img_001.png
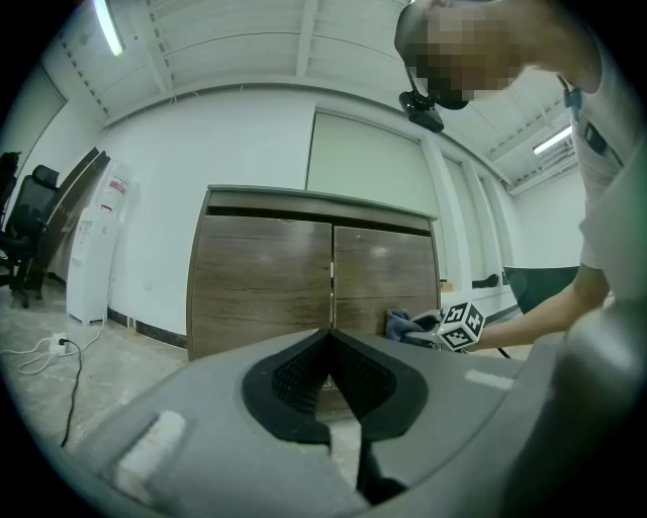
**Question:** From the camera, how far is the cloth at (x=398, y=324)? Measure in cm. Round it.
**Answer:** 36 centimeters.

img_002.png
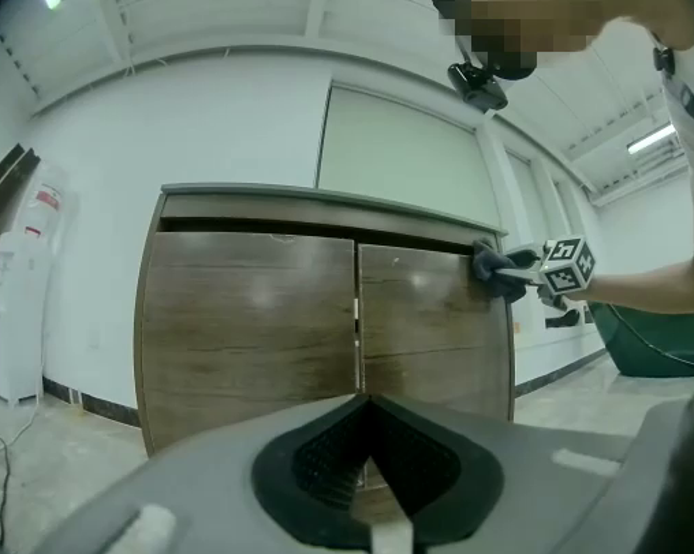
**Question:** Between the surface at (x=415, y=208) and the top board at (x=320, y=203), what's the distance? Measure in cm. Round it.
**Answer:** 19 centimeters.

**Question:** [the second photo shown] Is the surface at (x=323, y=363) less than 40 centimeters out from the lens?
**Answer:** Yes.

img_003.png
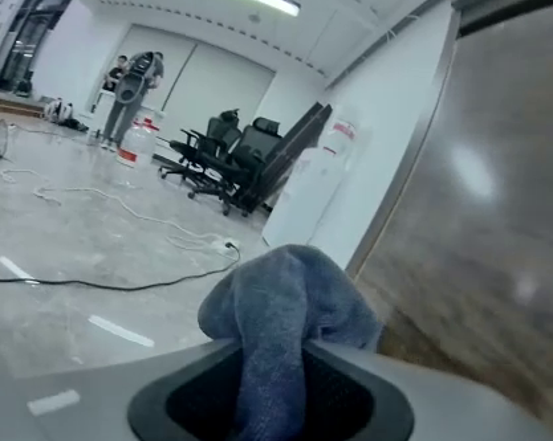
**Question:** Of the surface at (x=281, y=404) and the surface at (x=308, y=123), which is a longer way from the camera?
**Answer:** The surface at (x=308, y=123).

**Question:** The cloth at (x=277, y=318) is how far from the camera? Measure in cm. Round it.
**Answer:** 9 centimeters.

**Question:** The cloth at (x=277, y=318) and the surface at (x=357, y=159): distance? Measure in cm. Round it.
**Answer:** 152 centimeters.

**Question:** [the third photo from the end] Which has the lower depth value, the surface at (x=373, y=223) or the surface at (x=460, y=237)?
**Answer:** The surface at (x=373, y=223).

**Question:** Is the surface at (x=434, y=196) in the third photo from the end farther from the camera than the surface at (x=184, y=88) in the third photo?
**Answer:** No.

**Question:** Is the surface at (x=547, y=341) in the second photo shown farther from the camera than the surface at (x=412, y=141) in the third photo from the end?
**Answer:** No.

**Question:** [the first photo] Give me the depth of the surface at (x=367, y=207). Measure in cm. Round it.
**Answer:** 45 centimeters.

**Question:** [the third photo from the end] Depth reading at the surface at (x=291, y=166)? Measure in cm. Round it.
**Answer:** 103 centimeters.

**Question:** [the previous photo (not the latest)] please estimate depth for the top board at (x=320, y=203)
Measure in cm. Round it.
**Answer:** 36 centimeters.

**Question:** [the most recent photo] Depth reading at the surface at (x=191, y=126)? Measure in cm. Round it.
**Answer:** 340 centimeters.

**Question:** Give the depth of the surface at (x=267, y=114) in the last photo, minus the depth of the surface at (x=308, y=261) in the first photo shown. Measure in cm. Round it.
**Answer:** 294 centimeters.

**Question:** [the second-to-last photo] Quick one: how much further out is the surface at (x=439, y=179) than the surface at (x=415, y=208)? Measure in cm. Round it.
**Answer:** 101 centimeters.

